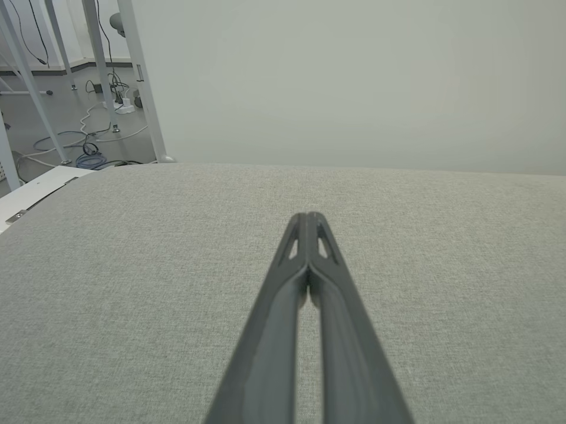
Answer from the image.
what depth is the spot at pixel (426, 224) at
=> Roughly 0.319 m from the viewpoint.
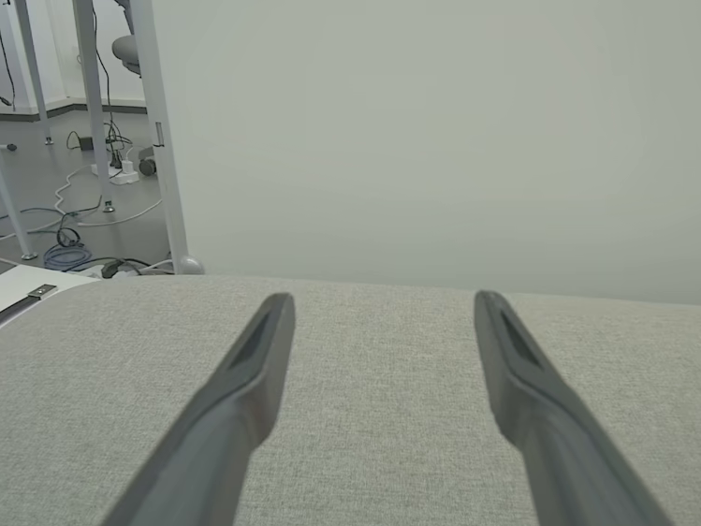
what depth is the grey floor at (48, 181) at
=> Roughly 1.829 m from the viewpoint.
